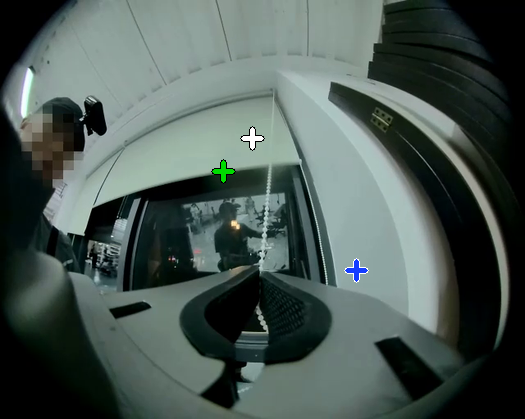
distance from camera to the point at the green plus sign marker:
18.8 in.
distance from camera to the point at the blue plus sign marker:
8.5 in.
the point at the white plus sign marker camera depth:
21.7 in.
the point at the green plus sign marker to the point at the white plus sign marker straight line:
9.0 in.
